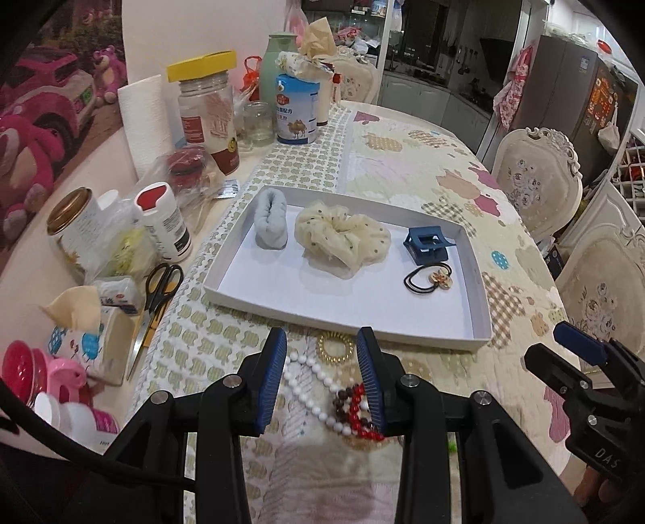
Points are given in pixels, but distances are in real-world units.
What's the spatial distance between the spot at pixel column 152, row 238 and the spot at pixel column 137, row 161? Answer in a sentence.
The actual distance between the spot at pixel column 152, row 238 and the spot at pixel column 137, row 161 is close to 190 mm.
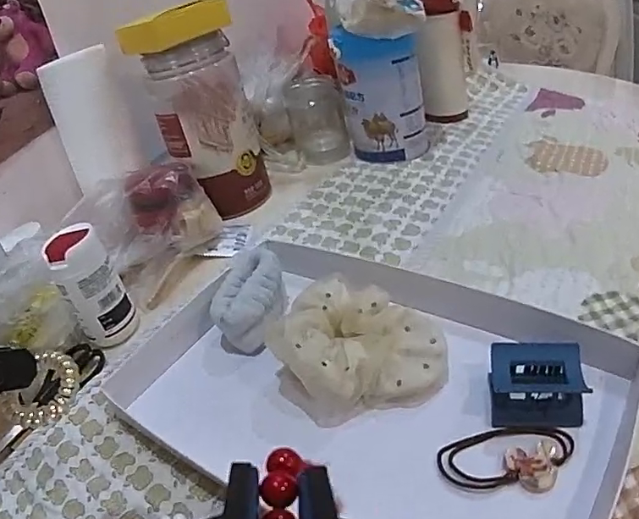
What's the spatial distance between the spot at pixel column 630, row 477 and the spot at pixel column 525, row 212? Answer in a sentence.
The actual distance between the spot at pixel column 630, row 477 and the spot at pixel column 525, row 212 is close to 305 mm.
